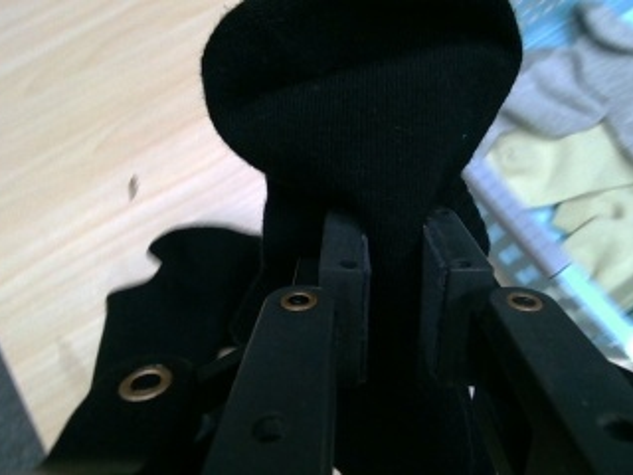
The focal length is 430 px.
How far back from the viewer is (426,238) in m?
0.10

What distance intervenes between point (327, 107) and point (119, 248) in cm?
23.0

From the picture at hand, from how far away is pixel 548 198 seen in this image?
0.865ft

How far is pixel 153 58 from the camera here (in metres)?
0.33

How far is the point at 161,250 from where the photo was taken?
28.4cm

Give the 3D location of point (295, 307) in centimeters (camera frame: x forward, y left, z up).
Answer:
(7.6, 0.3, -1.2)

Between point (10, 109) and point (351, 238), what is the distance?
0.33m

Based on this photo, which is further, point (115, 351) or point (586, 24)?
point (586, 24)

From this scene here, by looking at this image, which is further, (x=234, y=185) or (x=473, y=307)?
(x=234, y=185)

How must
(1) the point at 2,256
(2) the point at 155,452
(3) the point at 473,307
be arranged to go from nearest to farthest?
1. (2) the point at 155,452
2. (3) the point at 473,307
3. (1) the point at 2,256

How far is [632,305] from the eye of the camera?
0.24 m

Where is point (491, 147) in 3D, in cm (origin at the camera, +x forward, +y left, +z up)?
(27.2, -11.5, 5.9)

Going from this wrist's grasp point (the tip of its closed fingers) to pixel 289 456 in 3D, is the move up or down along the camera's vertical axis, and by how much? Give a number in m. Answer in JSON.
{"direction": "down", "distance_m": 0.022}

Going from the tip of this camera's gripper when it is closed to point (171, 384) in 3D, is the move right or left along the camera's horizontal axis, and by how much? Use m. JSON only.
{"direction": "left", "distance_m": 0.041}

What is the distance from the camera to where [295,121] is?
101mm

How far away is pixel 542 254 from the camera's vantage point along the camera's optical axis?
184mm

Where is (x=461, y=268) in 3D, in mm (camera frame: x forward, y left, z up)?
(81, -28, -6)

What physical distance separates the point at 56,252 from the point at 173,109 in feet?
0.40

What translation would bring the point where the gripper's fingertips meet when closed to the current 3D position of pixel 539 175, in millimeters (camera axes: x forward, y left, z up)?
(157, -124, 43)

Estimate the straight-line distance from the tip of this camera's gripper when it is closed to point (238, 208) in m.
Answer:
0.19

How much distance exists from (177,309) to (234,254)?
48mm

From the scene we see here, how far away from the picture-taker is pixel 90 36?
0.34m

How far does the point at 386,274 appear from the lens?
100 millimetres

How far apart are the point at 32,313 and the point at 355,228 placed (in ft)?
0.85

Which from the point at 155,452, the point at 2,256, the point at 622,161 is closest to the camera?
the point at 155,452

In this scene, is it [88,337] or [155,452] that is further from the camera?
[88,337]
